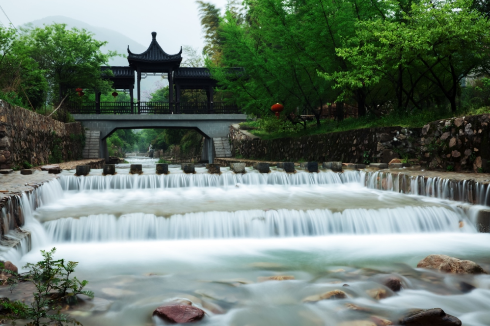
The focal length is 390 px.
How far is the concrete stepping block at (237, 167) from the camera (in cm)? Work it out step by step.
Edges: (229, 166), (245, 166)
Real size ≈ 38.2 cm
Size in the image = 245 - 229 = 16 px
Distance from the camera = focal length · real size / size in the image = 390 · 38.2 / 16 = 931.1 cm
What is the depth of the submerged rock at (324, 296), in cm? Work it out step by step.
Edges: (303, 299), (346, 295)
Real size ≈ 37.4 cm
Size in the image = √((346 - 303)² + (299 - 295)²) = 43 px
Distance from the camera = focal length · real size / size in the image = 390 · 37.4 / 43 = 339.2 cm
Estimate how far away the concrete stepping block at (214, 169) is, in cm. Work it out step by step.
Edges: (205, 167), (220, 167)
Real size ≈ 36.1 cm
Size in the image = 220 - 205 = 15 px
Distance from the camera = focal length · real size / size in the image = 390 · 36.1 / 15 = 938.6 cm
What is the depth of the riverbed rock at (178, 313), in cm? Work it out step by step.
Edges: (153, 312), (204, 315)
Real size ≈ 38.2 cm
Size in the image = √((204 - 153)² + (315 - 312)²) = 51 px
Distance from the camera = focal length · real size / size in the image = 390 · 38.2 / 51 = 292.1 cm
